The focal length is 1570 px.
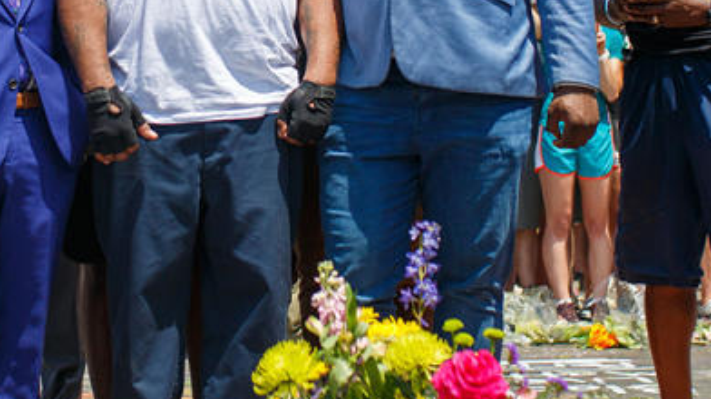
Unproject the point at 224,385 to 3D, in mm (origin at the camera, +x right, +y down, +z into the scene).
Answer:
(-370, 521, 4419)

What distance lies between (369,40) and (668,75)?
1.07 m

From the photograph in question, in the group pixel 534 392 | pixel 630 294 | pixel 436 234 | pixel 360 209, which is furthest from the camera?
pixel 630 294

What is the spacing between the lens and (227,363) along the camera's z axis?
442cm

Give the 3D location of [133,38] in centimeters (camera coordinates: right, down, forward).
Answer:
(-64, -46, 449)

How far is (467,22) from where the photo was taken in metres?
4.55

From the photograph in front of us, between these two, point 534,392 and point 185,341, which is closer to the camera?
point 534,392

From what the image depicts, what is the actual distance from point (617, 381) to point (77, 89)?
11.4 ft

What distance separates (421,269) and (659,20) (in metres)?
1.72

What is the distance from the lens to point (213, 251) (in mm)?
4494

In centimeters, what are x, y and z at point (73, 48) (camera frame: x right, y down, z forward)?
(-81, -44, 447)

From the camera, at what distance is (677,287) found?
16.6ft

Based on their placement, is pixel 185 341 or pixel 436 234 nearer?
pixel 436 234

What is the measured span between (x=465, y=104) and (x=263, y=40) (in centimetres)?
61

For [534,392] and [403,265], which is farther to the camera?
[403,265]

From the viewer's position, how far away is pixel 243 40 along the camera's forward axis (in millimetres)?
4480

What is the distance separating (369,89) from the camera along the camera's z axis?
4.64 meters

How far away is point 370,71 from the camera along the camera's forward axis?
4601 mm

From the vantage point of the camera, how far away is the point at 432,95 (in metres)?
4.59

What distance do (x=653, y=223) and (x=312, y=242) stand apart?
1085mm

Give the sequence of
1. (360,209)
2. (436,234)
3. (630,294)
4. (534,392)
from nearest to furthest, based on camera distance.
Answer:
1. (534,392)
2. (436,234)
3. (360,209)
4. (630,294)

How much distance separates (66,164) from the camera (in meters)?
4.51

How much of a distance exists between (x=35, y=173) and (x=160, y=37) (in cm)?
53
